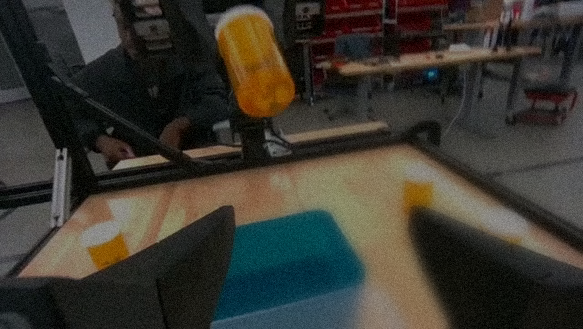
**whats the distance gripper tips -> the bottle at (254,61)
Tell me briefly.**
My estimate: 4.5 inches.

